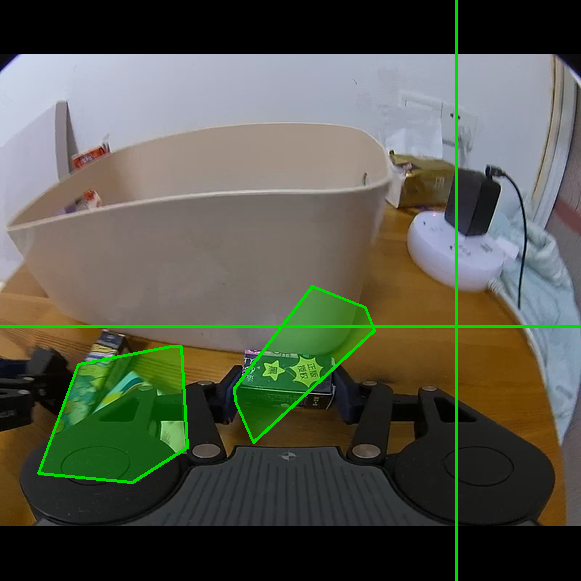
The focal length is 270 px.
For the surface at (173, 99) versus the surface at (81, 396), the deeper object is the surface at (173, 99).
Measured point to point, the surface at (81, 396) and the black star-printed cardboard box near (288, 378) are thirteen centimetres apart.
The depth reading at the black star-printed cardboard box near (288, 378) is twelve centimetres.
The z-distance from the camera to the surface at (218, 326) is fifteen centimetres.
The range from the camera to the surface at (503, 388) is fifteen centimetres.
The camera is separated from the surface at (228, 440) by fourteen centimetres.
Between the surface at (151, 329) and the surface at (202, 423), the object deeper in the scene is the surface at (151, 329).
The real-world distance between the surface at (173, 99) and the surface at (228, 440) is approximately sixty-one centimetres.
